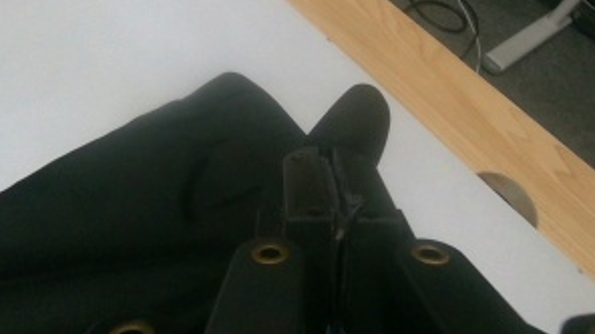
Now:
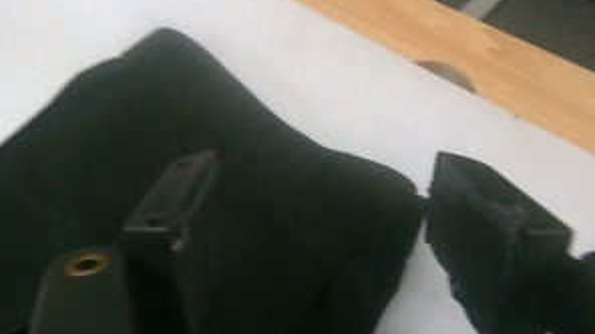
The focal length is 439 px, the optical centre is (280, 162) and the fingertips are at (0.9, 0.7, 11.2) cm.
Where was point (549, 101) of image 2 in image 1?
out of view
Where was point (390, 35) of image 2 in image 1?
[460, 133]
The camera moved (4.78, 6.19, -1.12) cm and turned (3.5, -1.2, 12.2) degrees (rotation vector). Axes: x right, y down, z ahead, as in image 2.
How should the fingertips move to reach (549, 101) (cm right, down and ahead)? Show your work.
In image 1: out of view, so can't triangulate
Depth by eye ≈ 27.8 cm
Right of the camera ≈ 17.2 cm
Down from the camera ≈ -3.9 cm
Offset = (right, down, depth) - fingertips = (17.2, -3.9, 27.8) - (0.9, 0.7, 11.2) = (16.3, -4.6, 16.6) cm
Between the fingers? no
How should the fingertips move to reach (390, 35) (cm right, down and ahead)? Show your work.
In image 1: (460, 133)
Lens distortion: small
Without the rotation = (460, 133) rotated by (-3.5, 1.2, -12.2) degrees = (462, 121)
Shift in y = 121 - 35 = 86 px
Pixels from centre = 121 - 162 = -41 px
Depth = (focal length * move down - pixels from centre * move ahead) / shift = (439 * 6.19 - (-41) * (-1.12)) / 86 = (2717.41 - 45.92) / 86 = 2671.49 / 86 = 31.1 cm
Right of the camera = (x - centre x) * depth / focal length = (390 - 280) * 31.1 / 439 = 7.8 cm
Down from the camera = (y - centre y) * depth / focal length = (35 - 162) * 31.1 / 439 = -9.0 cm
Offset = (right, down, depth) - fingertips = (7.8, -9.0, 31.1) - (0.9, 0.7, 11.2) = (6.9, -9.7, 19.9) cm
Between the fingers? no
